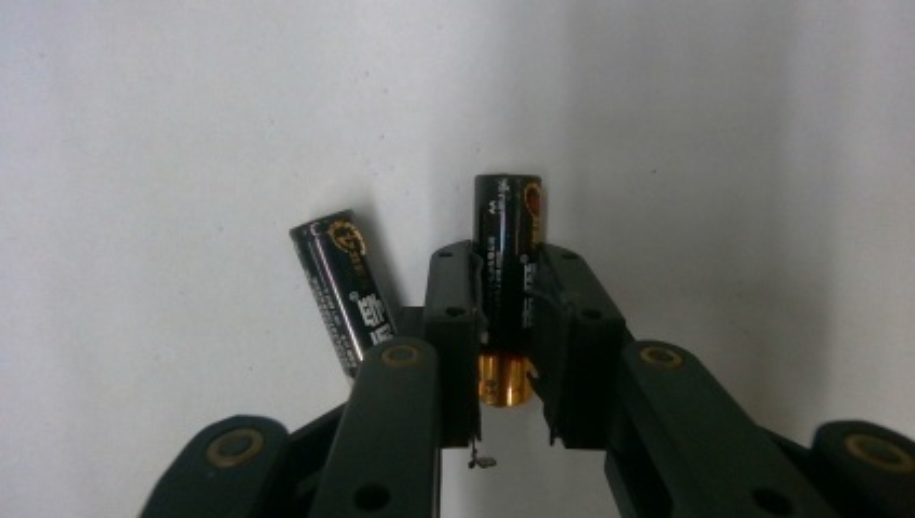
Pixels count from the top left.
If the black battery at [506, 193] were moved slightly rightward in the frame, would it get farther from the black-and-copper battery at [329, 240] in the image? yes
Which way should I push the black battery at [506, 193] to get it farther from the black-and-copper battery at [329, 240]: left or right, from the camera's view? right
